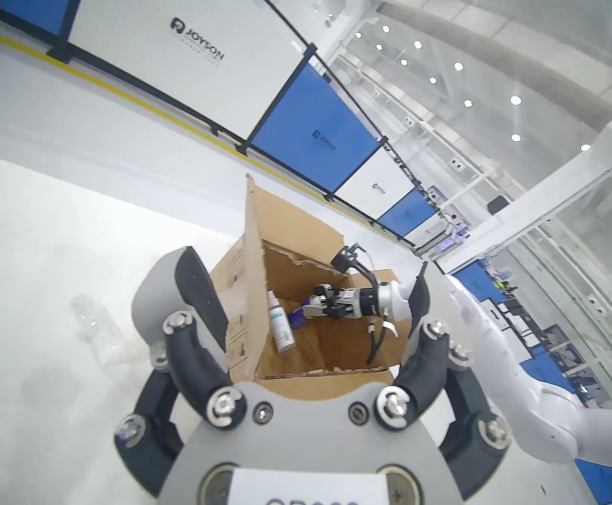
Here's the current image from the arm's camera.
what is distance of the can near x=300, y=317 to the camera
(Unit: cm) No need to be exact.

53cm

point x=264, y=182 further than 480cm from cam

no

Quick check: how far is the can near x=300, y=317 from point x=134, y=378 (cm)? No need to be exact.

31cm

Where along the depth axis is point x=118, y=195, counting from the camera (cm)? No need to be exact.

112cm

